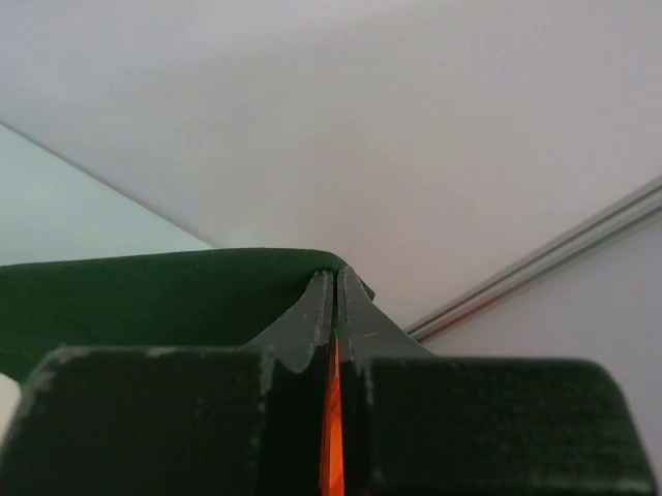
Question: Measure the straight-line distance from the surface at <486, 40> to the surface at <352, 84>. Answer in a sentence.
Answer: The surface at <486, 40> and the surface at <352, 84> are 148 millimeters apart.

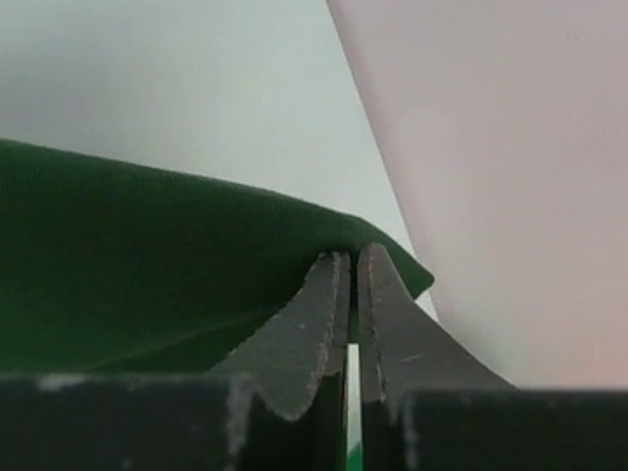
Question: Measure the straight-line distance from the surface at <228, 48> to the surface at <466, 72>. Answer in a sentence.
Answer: The surface at <228, 48> and the surface at <466, 72> are 149 millimeters apart.

